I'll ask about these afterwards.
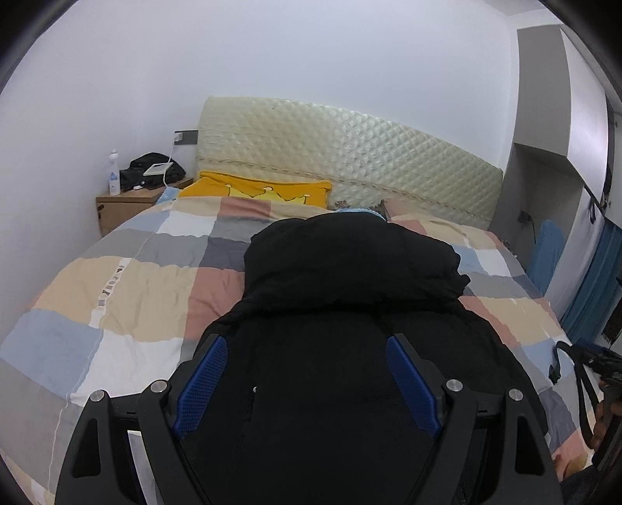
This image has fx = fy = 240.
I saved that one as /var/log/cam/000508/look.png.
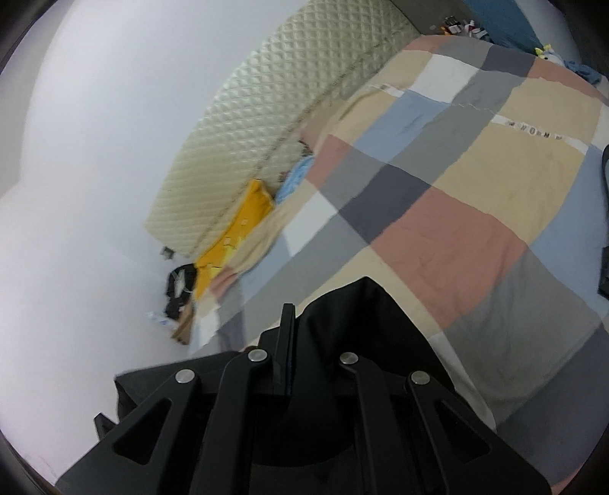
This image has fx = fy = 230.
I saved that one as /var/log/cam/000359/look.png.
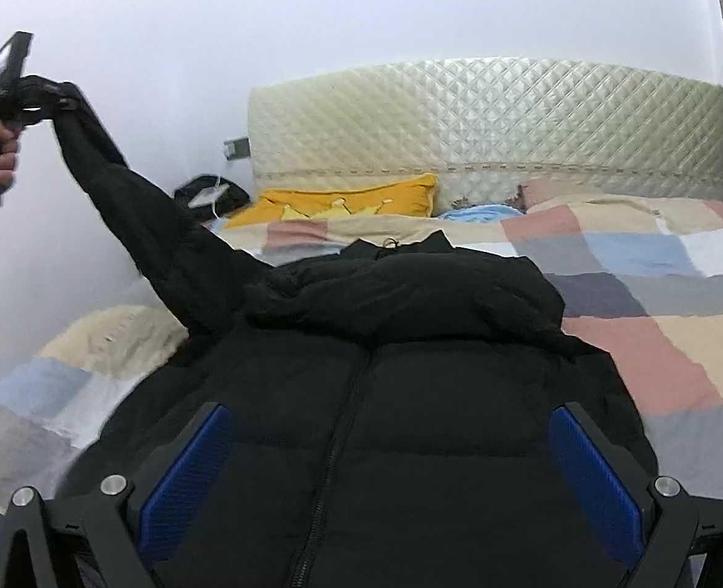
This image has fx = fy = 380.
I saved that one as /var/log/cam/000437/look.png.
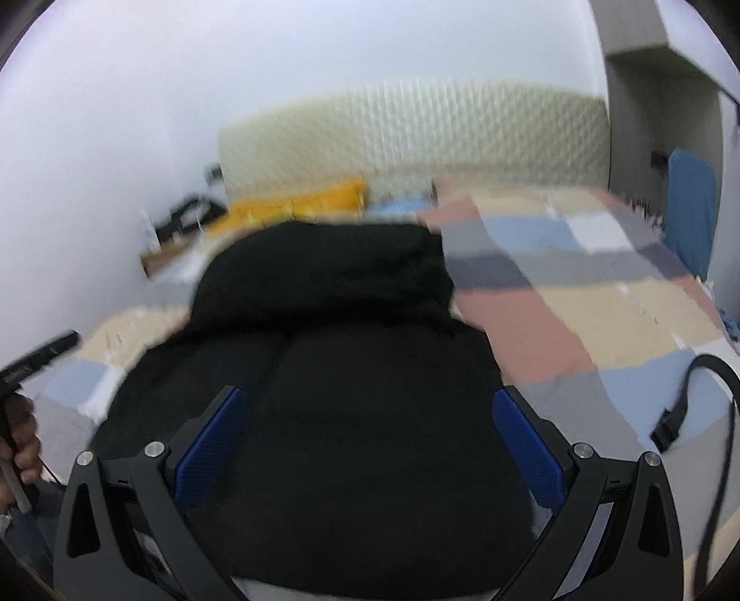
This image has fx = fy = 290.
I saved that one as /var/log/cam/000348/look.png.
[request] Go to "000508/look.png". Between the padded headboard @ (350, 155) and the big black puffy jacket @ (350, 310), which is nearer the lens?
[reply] big black puffy jacket
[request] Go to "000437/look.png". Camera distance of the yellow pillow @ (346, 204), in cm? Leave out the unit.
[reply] 107.1
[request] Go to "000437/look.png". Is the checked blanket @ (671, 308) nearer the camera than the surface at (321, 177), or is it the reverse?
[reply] checked blanket @ (671, 308)
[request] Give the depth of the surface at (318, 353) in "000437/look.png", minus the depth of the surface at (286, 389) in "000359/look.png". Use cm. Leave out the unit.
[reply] 38.9
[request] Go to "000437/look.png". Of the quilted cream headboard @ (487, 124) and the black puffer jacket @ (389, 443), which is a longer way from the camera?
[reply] quilted cream headboard
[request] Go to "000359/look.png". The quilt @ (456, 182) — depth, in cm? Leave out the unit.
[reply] 35.0
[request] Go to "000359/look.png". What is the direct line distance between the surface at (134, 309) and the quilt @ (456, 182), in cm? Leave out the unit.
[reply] 180.1
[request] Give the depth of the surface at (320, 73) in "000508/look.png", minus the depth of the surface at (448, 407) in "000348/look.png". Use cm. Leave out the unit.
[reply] 61.3
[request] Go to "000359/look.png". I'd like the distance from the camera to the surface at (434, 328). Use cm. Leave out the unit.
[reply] 27.5
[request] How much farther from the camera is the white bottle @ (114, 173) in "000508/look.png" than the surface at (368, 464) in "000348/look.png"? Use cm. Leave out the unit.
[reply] 54.6
